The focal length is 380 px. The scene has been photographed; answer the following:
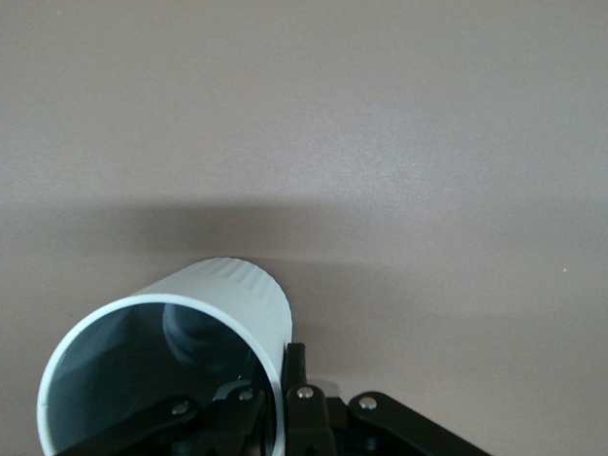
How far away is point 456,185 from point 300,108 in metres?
0.098

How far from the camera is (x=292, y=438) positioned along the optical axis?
9.0 centimetres

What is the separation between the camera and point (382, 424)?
10.0 centimetres

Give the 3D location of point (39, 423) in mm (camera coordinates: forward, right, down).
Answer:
(132, -93, 68)

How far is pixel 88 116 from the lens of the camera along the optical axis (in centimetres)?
20.5

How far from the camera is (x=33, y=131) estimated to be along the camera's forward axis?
0.205 metres

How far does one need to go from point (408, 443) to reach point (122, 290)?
177mm

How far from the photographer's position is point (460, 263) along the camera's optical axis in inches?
8.45

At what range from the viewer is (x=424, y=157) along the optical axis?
0.687 ft

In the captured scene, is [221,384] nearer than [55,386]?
No

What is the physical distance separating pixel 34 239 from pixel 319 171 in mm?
163

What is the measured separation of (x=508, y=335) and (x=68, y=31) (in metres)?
0.299

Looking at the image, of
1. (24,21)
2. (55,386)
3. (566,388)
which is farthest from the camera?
(566,388)

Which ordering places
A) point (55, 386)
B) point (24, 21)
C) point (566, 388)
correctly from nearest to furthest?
point (55, 386), point (24, 21), point (566, 388)

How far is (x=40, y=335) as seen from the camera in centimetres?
21.4

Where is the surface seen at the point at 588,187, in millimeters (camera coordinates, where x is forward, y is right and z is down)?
(212, 163, -24)

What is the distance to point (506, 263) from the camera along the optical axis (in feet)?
0.706

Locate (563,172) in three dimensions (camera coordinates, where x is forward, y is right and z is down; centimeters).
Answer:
(21.1, 14.9, -3.2)

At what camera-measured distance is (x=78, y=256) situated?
21.1 centimetres

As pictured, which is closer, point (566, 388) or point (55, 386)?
point (55, 386)

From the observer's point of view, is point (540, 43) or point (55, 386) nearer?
point (55, 386)

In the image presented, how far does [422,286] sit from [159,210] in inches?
6.10

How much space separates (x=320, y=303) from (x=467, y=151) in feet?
0.392
